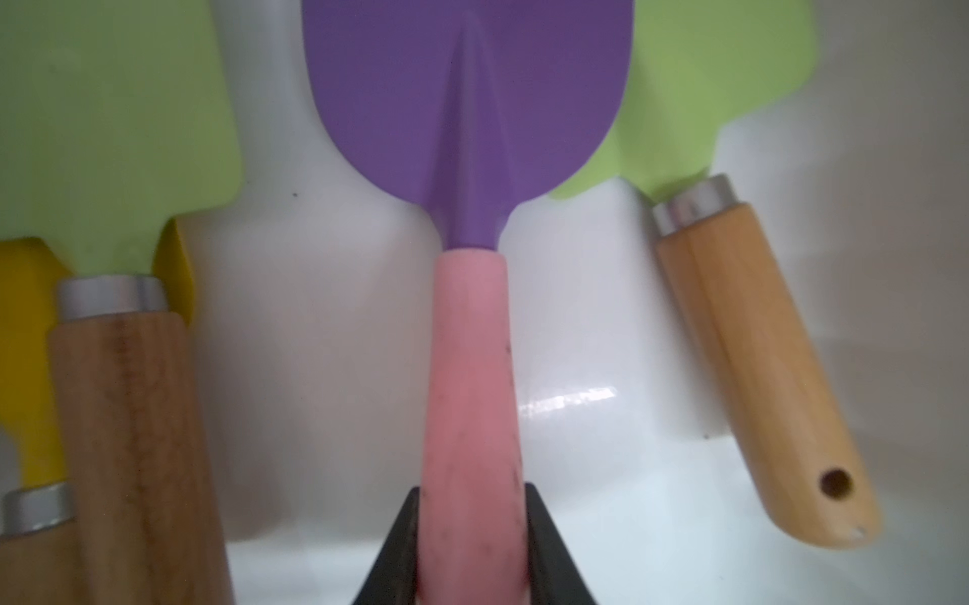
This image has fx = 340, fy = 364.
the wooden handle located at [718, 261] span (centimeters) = 8.0
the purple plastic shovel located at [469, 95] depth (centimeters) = 7.8
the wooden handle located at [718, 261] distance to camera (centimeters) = 8.0
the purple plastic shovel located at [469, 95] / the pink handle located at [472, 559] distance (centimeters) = 9.1
